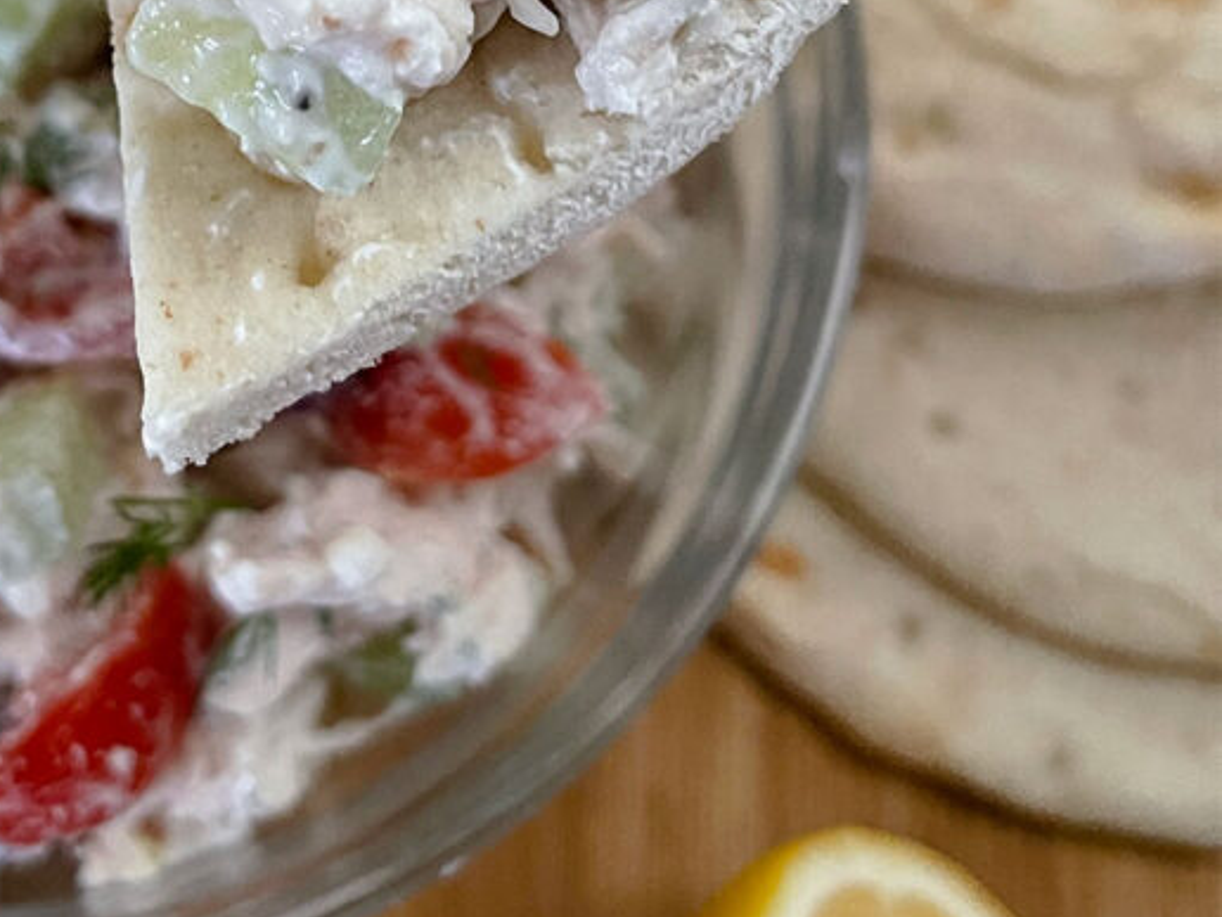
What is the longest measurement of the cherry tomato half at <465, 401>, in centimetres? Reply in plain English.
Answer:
It measures roughly 2.5 centimetres.
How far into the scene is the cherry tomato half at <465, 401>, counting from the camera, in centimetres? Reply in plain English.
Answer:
26.4 centimetres or so.
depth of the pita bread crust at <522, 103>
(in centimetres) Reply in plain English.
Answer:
Roughly 21.1 centimetres from the viewpoint.
